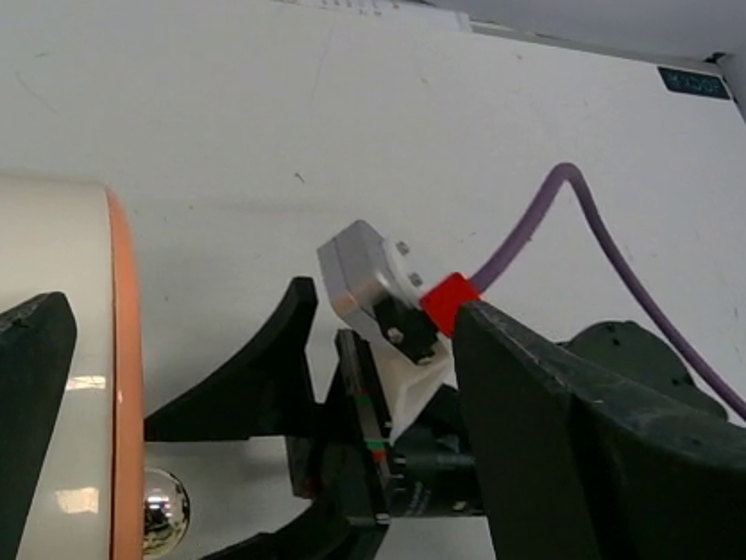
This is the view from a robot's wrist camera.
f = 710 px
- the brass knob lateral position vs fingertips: Left: 0.024 m
